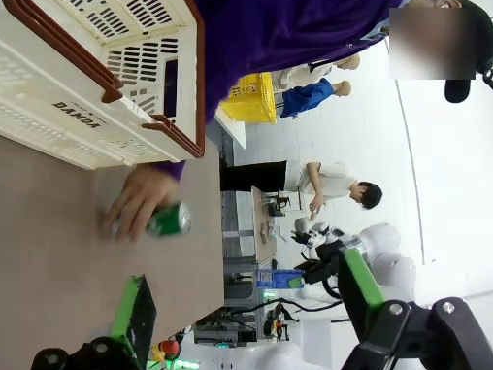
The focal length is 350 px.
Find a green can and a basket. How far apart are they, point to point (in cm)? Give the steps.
Green can: pixel (170, 219), depth ≈ 51.5 cm
Basket: pixel (62, 34), depth ≈ 19.2 cm
Difference in the image plane ≈ 16.5 cm
Depth difference = 51.5 - 19.2 = 32.3 cm
Distance = sqrt(difference in the image plane^2 + depth difference^2) = sqrt(16.5^2 + 32.3^2) = 36.3 cm
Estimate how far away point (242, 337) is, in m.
1.851
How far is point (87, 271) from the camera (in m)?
0.448
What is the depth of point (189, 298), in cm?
78.9
